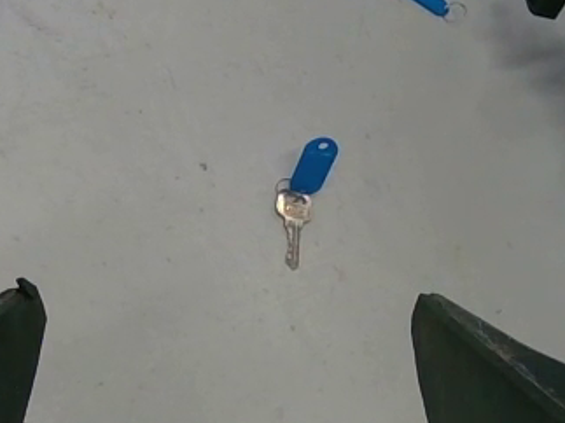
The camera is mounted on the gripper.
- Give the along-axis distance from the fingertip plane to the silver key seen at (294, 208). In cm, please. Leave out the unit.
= 20.7
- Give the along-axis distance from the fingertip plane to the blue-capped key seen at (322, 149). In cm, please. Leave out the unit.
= 22.0
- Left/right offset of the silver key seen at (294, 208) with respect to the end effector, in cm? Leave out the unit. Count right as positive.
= +3.3
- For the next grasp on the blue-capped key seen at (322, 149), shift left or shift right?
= right
